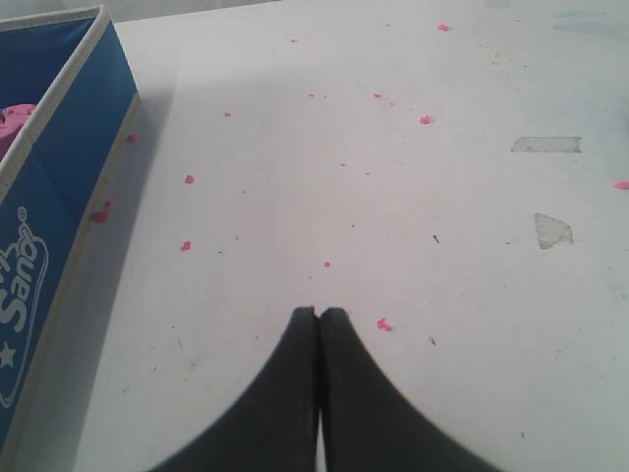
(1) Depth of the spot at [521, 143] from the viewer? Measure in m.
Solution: 0.385 m.
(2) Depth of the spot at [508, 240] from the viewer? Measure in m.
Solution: 0.313 m.
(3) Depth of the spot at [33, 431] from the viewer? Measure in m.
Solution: 0.254 m.
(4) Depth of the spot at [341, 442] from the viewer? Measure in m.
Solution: 0.066 m.
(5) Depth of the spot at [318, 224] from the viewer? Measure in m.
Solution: 0.340 m.
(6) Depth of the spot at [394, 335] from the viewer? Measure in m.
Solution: 0.271 m.
